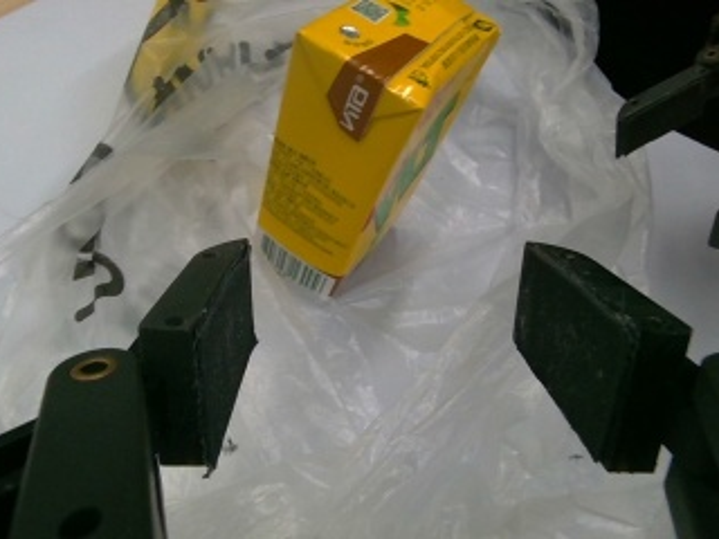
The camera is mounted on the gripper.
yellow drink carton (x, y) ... (367,135)
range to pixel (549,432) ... 21 cm.
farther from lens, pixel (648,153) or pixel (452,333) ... Pixel (648,153).
